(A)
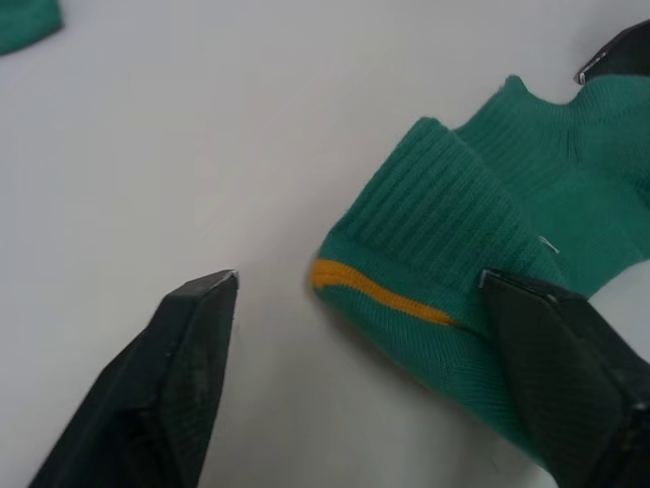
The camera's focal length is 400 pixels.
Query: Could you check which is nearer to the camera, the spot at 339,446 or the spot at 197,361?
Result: the spot at 197,361
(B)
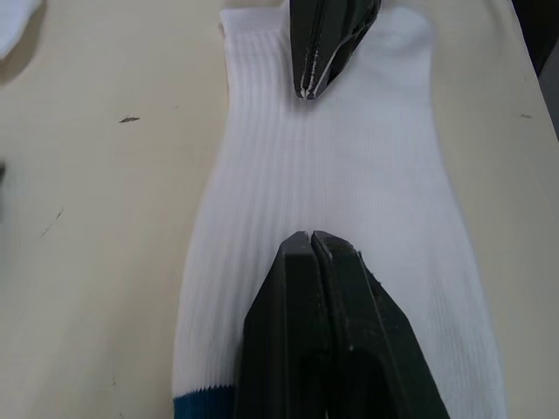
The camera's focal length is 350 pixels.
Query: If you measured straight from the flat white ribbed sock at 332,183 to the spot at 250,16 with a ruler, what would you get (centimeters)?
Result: 10.7 cm
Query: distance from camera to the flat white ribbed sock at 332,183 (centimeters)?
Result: 11.0 cm
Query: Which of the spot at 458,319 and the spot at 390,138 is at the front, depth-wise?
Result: the spot at 458,319
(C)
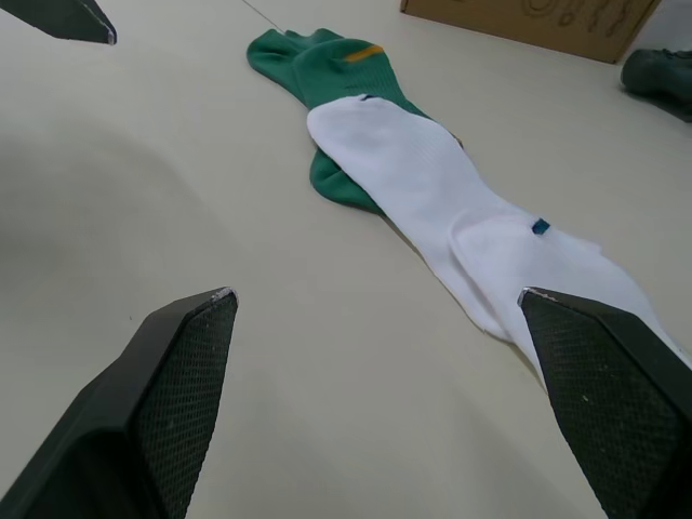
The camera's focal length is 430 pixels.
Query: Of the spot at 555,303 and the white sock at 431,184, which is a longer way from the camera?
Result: the white sock at 431,184
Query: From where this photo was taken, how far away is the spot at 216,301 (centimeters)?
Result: 8.9 cm
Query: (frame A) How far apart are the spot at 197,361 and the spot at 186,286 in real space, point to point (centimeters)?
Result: 1.8 cm
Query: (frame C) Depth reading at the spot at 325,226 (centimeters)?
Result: 23.1 cm
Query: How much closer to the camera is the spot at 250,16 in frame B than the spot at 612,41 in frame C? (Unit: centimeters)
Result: 32.7 cm
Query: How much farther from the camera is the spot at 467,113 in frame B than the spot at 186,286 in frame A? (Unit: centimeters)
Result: 5.3 cm
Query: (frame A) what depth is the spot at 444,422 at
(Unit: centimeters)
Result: 10.2 cm
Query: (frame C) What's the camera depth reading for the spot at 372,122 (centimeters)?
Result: 27.7 cm
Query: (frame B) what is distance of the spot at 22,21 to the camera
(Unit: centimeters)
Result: 17.8 cm
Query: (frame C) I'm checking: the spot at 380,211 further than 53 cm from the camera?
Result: no
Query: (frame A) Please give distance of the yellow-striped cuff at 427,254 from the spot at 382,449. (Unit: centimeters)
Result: 4.8 cm
